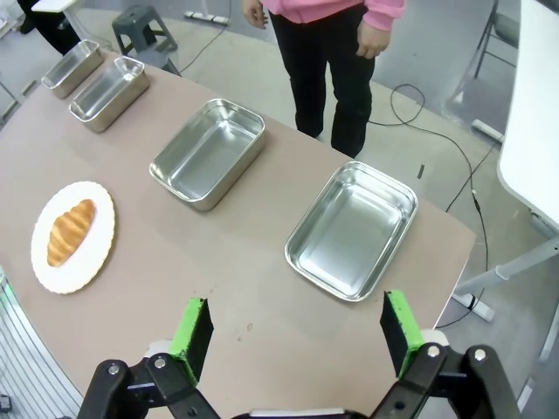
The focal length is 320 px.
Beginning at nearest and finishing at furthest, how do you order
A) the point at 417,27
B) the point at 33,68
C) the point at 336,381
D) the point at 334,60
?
the point at 336,381, the point at 334,60, the point at 417,27, the point at 33,68

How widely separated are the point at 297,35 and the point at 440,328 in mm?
1223

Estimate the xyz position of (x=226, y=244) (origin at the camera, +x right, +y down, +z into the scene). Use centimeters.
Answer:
(-8.0, 4.4, 46.9)

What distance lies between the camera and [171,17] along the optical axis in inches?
88.95

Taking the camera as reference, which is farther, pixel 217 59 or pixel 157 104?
pixel 217 59

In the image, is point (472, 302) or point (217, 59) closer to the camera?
point (472, 302)

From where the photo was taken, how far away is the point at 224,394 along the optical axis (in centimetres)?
38.1

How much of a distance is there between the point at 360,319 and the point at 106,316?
39.1 cm

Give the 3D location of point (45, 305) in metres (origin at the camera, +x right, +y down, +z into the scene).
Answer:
(-0.436, 0.166, 0.456)

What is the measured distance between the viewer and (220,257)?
46.2 centimetres

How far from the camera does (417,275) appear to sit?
1.371 feet

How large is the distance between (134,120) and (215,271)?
1.248ft

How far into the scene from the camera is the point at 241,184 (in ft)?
1.67

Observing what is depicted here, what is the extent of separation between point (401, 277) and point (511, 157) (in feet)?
1.09

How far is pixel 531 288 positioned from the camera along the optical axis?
1.11m

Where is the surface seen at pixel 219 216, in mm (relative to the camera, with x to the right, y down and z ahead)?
(-95, 2, 489)

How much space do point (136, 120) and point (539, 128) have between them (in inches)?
33.90

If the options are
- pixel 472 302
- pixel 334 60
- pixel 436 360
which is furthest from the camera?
pixel 472 302

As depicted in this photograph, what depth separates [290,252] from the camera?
1.370 feet

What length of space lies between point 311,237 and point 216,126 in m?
0.27

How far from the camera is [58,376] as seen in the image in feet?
1.72

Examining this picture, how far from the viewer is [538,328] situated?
3.386 feet
